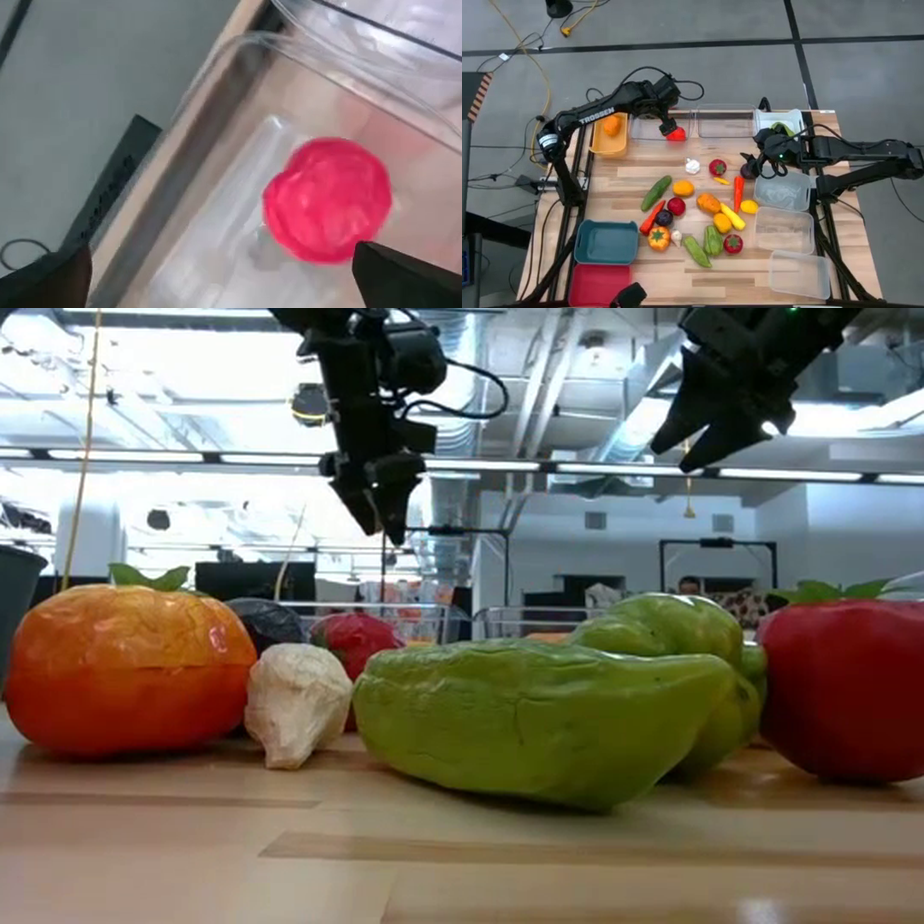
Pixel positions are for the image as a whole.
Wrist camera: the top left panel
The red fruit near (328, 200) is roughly 2.6 inches across.
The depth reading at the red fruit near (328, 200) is 8.2 inches.
